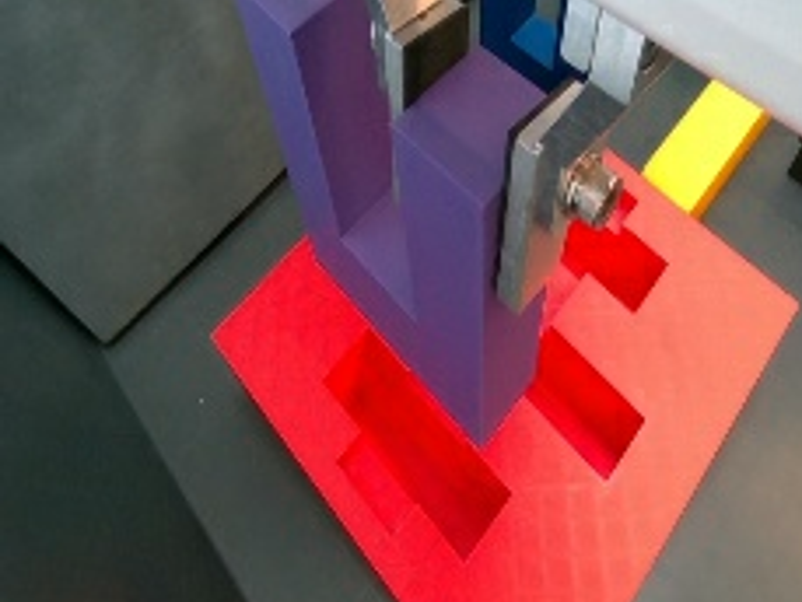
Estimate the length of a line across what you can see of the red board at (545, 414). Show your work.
True size ≈ 23.6 cm
Edges: (362, 547), (748, 267)
Apparent size = √((748 - 362)² + (547 - 267)²) = 477 px
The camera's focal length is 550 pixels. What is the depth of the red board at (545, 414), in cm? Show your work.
Depth = focal length · true size / apparent size = 550 · 23.6 / 477 = 27.2 cm
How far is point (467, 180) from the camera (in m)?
0.12
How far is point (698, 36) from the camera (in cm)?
6.7
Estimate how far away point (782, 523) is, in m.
0.30
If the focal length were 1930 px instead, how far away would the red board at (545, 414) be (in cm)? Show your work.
Depth = focal length · true size / apparent size = 1930 · 23.6 / 477 = 95.5 cm
